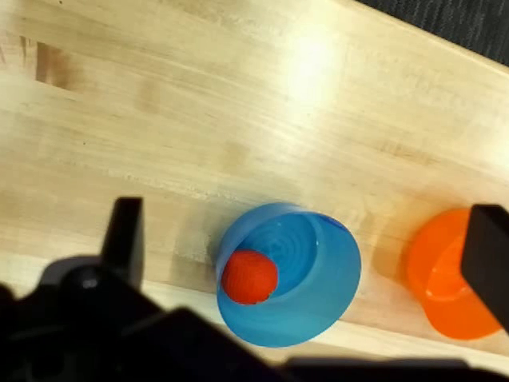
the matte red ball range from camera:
18 inches.
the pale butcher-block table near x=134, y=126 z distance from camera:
17 inches.
